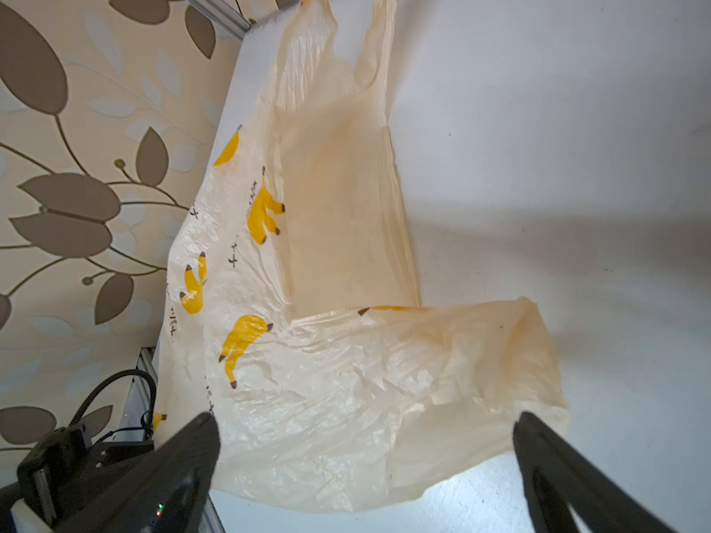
For this image, is the point at <373, 98> less than 9in away from the camera? (Y/N)
N
For this image, is the point at <571, 394> less than 13in away from the camera? (Y/N)
Y
For this image, is the point at <593, 234> less than 4in away from the camera? (Y/N)
N
For this image, is the point at <276, 475> less than 3in away from the camera? (Y/N)
N
